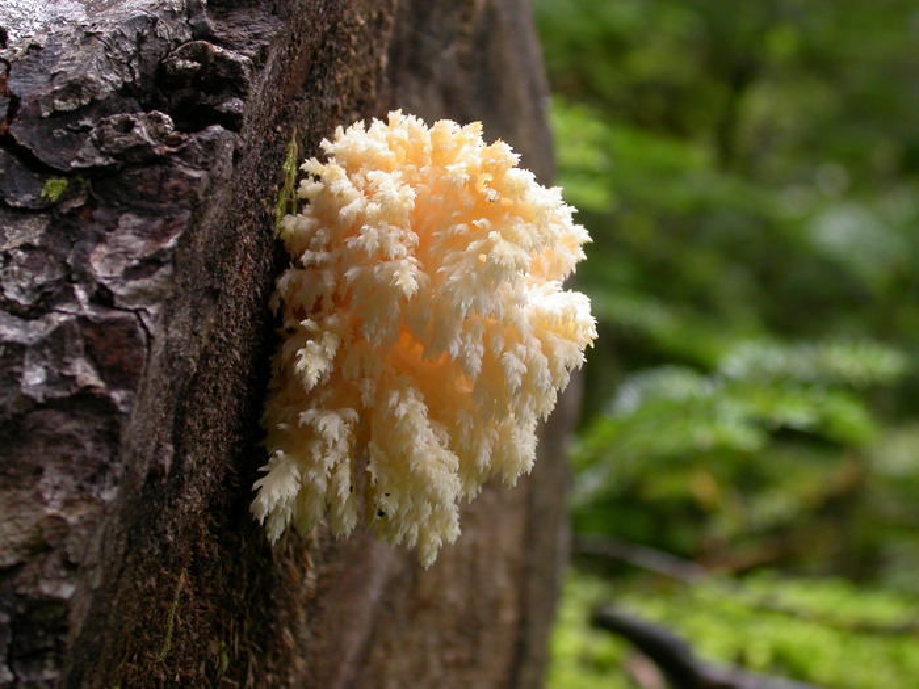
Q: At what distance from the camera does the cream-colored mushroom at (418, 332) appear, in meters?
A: 0.313
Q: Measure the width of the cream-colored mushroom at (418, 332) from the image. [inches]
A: 3.9
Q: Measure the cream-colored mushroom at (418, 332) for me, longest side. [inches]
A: 5.5
